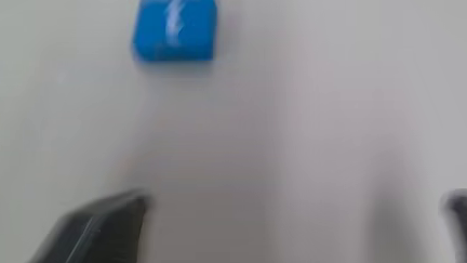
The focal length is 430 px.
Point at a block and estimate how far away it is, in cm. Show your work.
Position in the image: (176, 18)
Edges: (136, 23), (216, 23)
Size in the image = 216 − 136 = 80 px
Real size ≈ 3.1 cm
Distance from the camera = focal length × real size / size in the image = 430 × 3.1 / 80 = 16.7 cm
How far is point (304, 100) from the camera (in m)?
0.155
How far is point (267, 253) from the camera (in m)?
0.131
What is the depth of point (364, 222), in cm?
13.3
